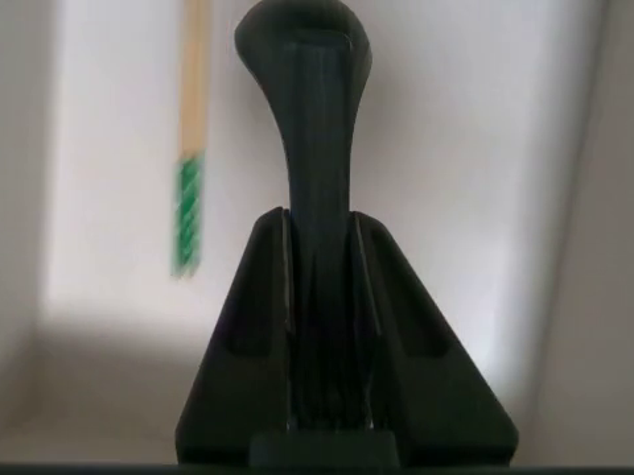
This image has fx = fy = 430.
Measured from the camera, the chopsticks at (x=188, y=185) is 27.9 centimetres away.
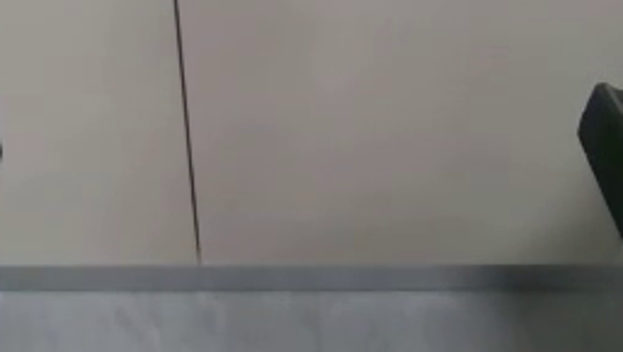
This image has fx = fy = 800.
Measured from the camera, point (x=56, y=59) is 62.2 centimetres away.
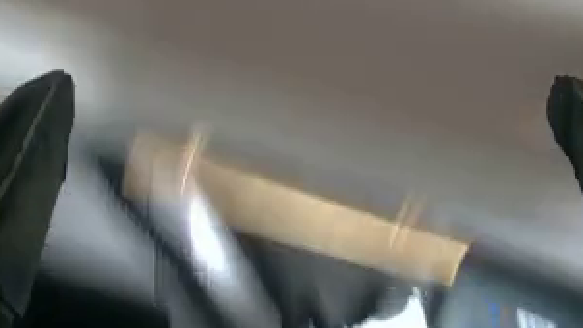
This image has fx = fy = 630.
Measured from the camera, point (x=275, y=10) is 35.1 centimetres away.
